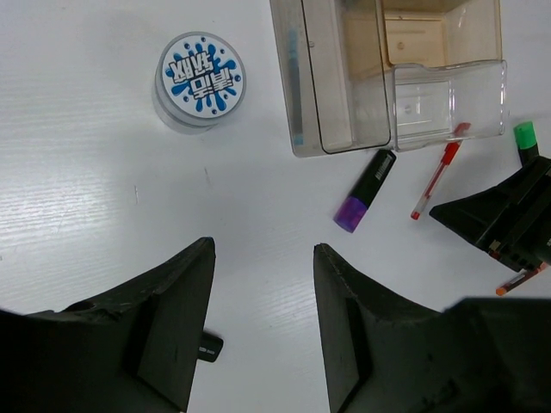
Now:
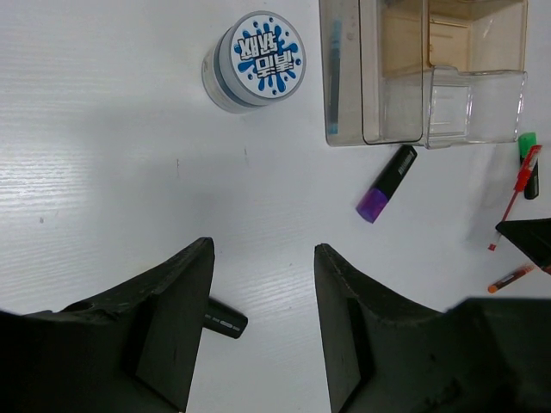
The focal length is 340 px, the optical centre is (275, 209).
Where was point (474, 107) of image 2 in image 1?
[457, 102]
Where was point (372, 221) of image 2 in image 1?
[351, 231]
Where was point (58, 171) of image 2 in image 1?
[13, 208]
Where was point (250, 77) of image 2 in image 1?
[185, 99]
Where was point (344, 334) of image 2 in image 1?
on the gripper
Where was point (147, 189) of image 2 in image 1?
[106, 218]
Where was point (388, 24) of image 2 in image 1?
[349, 27]
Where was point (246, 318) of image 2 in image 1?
[222, 340]
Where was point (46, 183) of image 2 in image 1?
[1, 221]
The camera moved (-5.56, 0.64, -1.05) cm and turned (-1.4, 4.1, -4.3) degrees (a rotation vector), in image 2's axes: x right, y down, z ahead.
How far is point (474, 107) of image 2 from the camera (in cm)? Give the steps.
Match in image 1: (457, 102)
Lens distortion: small
Without the rotation = (457, 102) rotated by (1.4, -4.1, 4.3) degrees = (435, 109)
Parallax in x = 435 - 474 = -39 px
Pixels from centre = 435 - 275 = 160 px
Depth = (focal length · move right - pixels from centre · move ahead) / parallax = (340 · (-5.56) - 160 · (-1.05)) / (-39) = (-1890.4 - (-168)) / (-39) = -1722.4 / (-39) = 44.2 cm
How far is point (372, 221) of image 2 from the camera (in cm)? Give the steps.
Match in image 1: (351, 231)
Lens distortion: small
Without the rotation = (351, 231) rotated by (1.4, -4.1, 4.3) degrees = (324, 227)
Parallax in x = 324 - 372 = -48 px
Pixels from centre = 324 - 275 = 49 px
Depth = (focal length · move right - pixels from centre · move ahead) / parallax = (340 · (-5.56) - 49 · (-1.05)) / (-48) = (-1890.4 - (-51.45)) / (-48) = -1838.95 / (-48) = 38.3 cm
